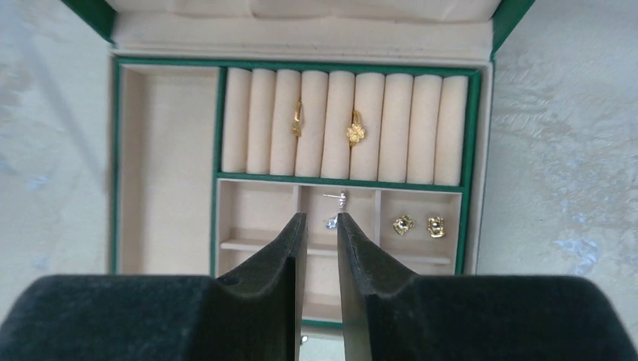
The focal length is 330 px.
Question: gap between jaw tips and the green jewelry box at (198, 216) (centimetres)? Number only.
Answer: 10.4

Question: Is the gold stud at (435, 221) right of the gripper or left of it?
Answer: right

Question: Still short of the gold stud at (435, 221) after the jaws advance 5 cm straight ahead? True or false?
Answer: False.

